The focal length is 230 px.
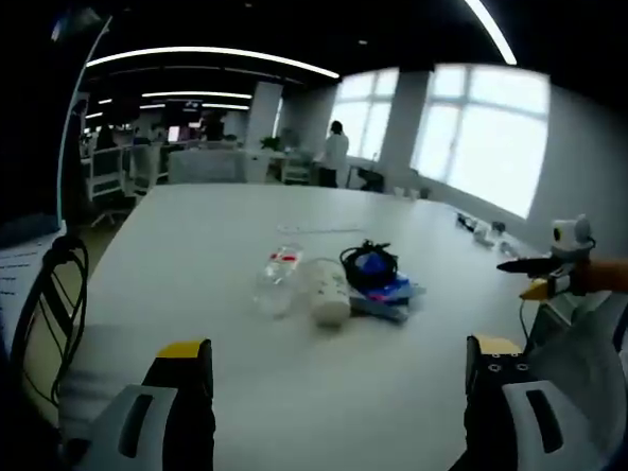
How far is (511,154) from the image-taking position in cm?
158.7

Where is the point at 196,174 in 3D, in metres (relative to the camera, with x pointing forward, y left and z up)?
(0.995, 0.594, 0.309)

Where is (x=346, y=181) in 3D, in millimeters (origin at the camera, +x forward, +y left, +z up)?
(3480, -506, 854)

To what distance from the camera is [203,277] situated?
13.84 inches

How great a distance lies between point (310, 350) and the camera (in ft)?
0.839

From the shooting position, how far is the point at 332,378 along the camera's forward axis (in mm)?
220

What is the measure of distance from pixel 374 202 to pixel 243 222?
0.775 meters

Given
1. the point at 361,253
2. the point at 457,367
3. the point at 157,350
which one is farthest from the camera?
the point at 361,253

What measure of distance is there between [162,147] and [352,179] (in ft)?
10.106

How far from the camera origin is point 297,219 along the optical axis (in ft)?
2.306

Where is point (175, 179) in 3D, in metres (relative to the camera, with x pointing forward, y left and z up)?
(0.931, 0.685, 0.278)

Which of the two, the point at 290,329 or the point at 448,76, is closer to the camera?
the point at 290,329

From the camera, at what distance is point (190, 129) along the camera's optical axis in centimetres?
272.6

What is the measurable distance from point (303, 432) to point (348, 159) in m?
3.924

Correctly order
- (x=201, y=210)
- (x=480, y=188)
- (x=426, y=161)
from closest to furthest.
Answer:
(x=201, y=210) < (x=480, y=188) < (x=426, y=161)

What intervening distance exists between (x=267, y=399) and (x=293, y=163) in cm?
351.0

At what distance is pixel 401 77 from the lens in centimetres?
265.2

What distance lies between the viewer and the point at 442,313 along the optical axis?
35.3 cm

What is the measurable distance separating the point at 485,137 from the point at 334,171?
2220 millimetres

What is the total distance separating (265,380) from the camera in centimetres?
20.4

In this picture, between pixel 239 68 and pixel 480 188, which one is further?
pixel 239 68

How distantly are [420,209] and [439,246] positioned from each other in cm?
64.1

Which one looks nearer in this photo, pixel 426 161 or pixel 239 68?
pixel 426 161
